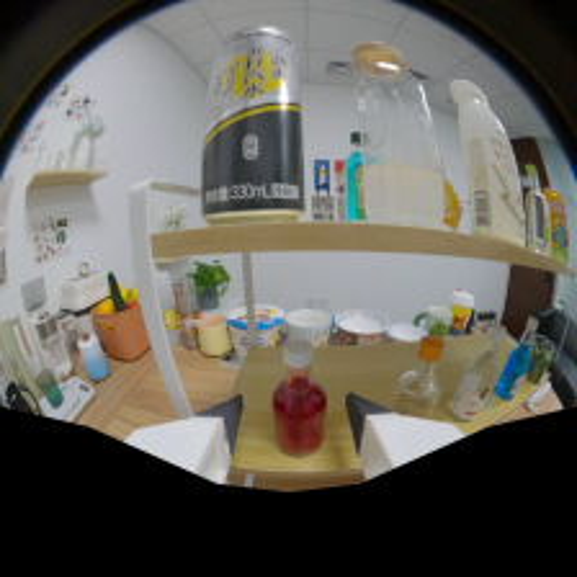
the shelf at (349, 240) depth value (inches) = 3.2
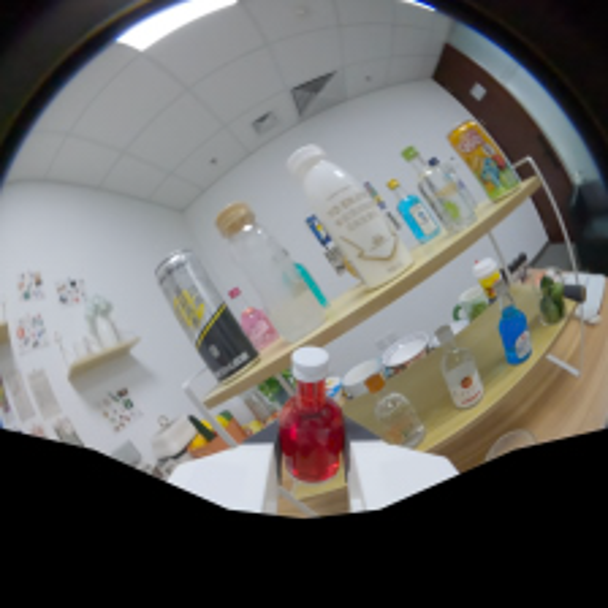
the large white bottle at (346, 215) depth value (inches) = 7.2
